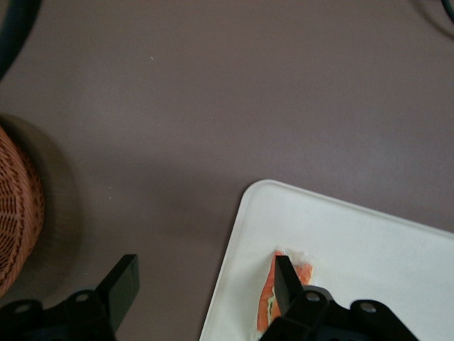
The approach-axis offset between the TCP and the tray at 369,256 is 6.6 inches.
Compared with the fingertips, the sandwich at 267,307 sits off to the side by 2.4 inches to the right.
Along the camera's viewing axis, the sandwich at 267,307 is 13.0 inches out.
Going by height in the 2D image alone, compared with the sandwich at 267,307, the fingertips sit higher.
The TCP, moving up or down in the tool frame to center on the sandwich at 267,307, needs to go 5.3 inches down.
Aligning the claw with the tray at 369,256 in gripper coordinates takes 7.5 inches to the right and 3.2 inches down.
